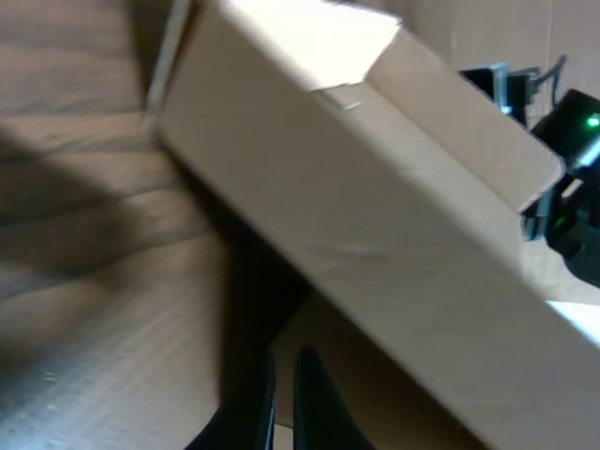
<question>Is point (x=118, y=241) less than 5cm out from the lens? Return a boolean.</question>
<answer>false</answer>
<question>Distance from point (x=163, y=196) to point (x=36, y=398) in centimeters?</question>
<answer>5.8cm</answer>
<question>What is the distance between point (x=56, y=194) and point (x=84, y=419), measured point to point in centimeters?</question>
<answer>5.4cm</answer>
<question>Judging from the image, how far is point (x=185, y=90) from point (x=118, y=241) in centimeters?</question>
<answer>4.2cm</answer>
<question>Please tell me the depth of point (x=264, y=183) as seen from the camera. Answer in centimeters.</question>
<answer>9.9cm</answer>
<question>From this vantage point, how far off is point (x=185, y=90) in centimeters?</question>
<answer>10.0cm</answer>
